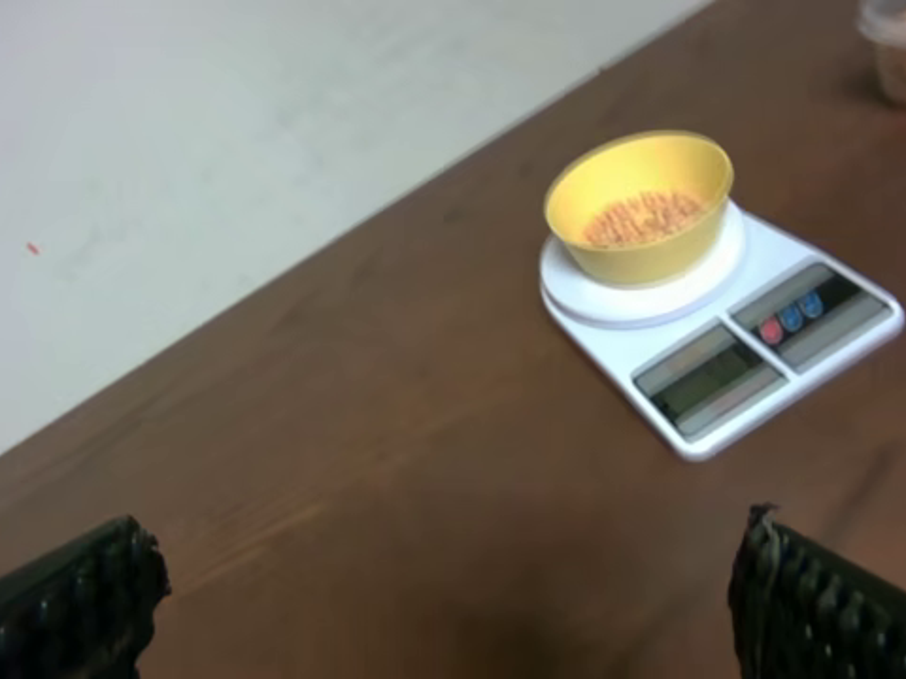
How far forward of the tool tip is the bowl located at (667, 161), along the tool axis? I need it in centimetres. 37.1 centimetres from the fingertips.
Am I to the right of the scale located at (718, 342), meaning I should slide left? no
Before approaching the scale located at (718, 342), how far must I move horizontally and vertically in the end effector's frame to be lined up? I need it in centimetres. It's 16.3 centimetres to the right and 9.2 centimetres down.
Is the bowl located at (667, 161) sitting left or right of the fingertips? My answer: right.
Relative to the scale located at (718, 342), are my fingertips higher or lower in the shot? In the shot, the fingertips appear lower than the scale located at (718, 342).
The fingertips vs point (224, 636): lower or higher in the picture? The fingertips are higher in the picture.
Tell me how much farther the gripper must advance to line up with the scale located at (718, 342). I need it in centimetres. Close to 26.1 centimetres.
